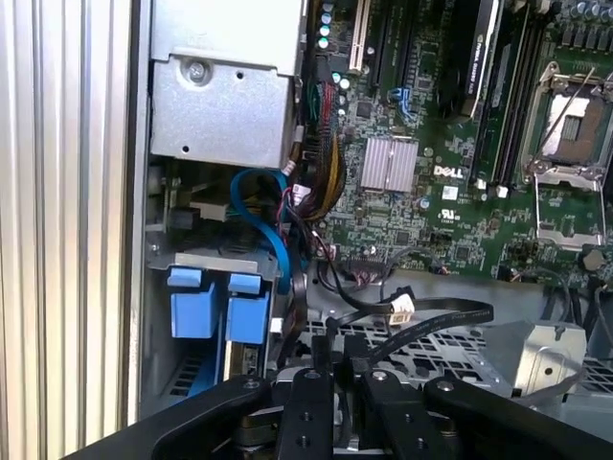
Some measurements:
Query: Which sits closer to the camera, the spot at (368, 231) or the spot at (259, 127), in this frame? Format: JSON
Result: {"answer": "spot at (259, 127)"}
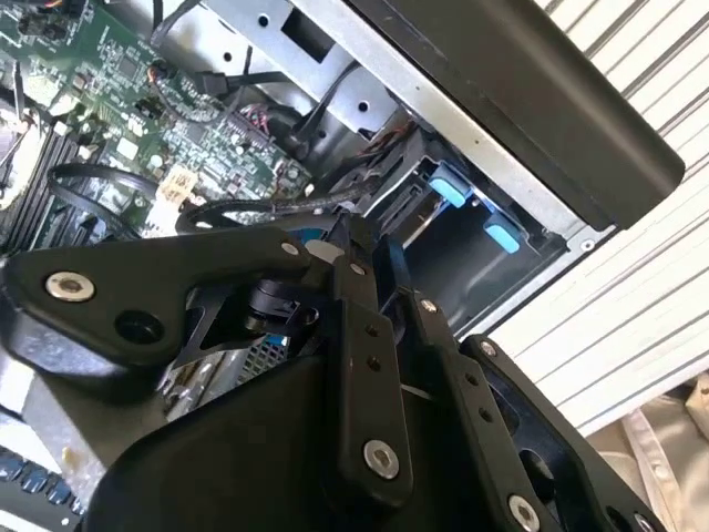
Query: Which sits closer to the camera, the spot at (494, 257) or the spot at (671, 203), in this frame? Format: JSON
Result: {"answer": "spot at (494, 257)"}
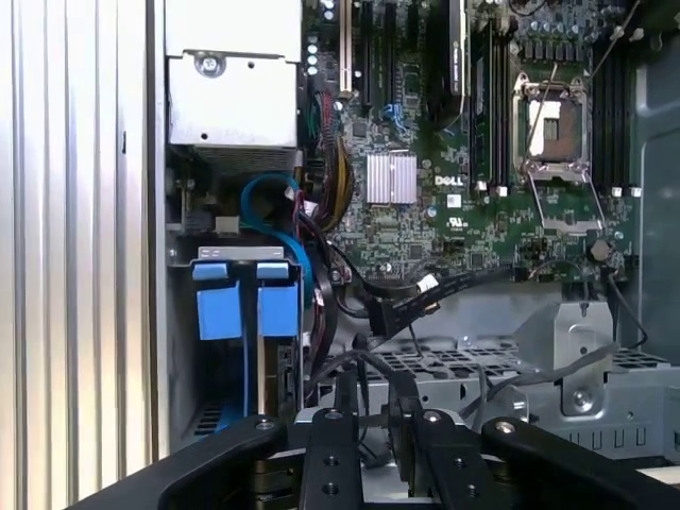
Query: Which sits closer to the camera, the spot at (499, 454) or the spot at (119, 60), in this frame? Format: JSON
Result: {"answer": "spot at (499, 454)"}
